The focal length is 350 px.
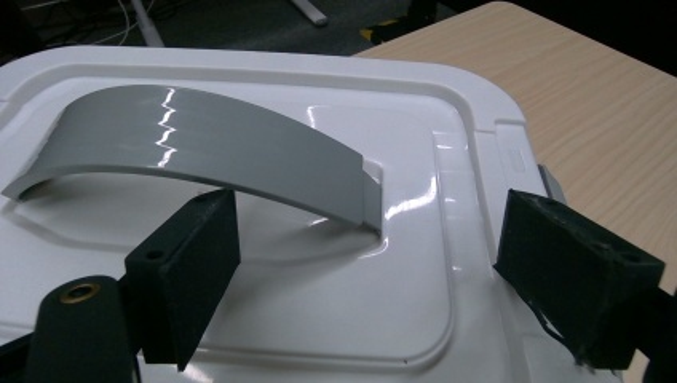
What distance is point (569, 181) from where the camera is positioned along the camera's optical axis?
0.292 metres

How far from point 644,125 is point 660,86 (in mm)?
77

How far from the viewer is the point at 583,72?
0.388 meters

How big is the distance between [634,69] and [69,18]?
2.251m

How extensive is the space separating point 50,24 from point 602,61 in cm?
222.4

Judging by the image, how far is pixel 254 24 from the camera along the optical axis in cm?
173.1

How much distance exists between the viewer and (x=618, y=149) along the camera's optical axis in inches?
12.40

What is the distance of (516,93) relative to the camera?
36.4 cm

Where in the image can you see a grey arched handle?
(208, 144)

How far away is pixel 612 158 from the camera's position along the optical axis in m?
0.308

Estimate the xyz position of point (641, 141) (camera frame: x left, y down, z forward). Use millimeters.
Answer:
(-283, -47, 322)

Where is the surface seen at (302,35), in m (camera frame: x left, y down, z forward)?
(0.174, -0.751, 1.663)

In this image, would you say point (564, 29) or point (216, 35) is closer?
point (564, 29)

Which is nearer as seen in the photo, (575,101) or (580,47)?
(575,101)

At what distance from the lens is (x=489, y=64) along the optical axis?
1.305ft

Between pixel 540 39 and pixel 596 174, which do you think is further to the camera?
pixel 540 39

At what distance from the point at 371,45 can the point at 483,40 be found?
4.212 ft

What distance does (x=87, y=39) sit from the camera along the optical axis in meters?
1.598
